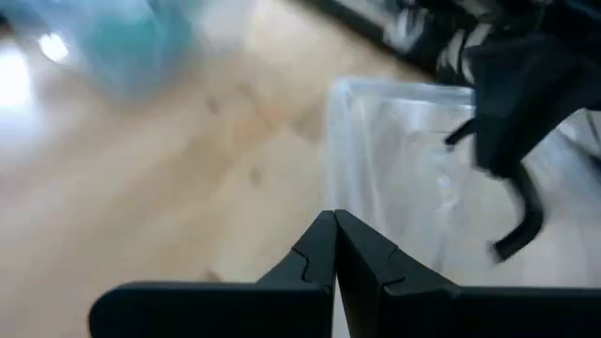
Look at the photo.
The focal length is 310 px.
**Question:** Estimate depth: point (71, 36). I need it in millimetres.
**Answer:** 315 mm

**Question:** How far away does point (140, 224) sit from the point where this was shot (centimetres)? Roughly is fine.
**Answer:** 23 cm

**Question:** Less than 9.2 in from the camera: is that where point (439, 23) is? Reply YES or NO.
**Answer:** NO

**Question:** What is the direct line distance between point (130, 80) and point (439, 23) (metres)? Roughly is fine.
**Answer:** 0.49 m

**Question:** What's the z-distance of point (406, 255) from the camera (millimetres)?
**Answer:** 70 mm

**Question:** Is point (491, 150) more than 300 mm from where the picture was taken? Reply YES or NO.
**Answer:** NO

